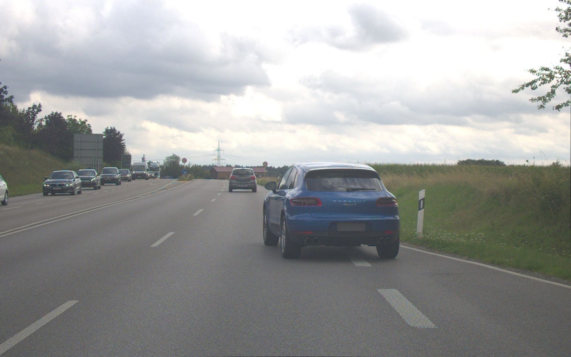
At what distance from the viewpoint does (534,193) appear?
2487 cm

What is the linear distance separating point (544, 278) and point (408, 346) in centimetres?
628

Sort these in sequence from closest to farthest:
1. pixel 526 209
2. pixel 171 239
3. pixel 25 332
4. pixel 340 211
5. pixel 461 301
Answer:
pixel 25 332 < pixel 461 301 < pixel 340 211 < pixel 171 239 < pixel 526 209

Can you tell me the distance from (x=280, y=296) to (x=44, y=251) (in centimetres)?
768

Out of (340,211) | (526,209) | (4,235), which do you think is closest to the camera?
(340,211)

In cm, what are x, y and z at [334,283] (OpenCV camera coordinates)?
(67, 142, 1344)

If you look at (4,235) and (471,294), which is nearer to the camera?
(471,294)

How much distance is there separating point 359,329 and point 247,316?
1379 mm

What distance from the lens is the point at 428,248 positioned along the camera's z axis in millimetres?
18955

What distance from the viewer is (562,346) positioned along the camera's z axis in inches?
348

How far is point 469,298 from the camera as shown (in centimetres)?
1185

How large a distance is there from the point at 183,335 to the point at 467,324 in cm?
274

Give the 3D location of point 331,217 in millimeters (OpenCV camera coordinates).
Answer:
(732, 634, 15493)

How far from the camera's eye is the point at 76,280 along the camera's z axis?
13666 mm

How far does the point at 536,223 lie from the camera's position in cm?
2315

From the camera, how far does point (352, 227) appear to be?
605 inches

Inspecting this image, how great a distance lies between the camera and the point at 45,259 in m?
16.8

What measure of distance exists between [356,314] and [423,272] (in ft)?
14.7

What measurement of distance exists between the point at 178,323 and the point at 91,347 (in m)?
1.42

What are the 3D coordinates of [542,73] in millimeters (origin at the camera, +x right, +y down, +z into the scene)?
(5981, -2339, 23584)

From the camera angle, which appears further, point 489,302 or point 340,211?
point 340,211

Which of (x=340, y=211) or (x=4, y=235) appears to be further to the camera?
(x=4, y=235)

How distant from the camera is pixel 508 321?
10.2m
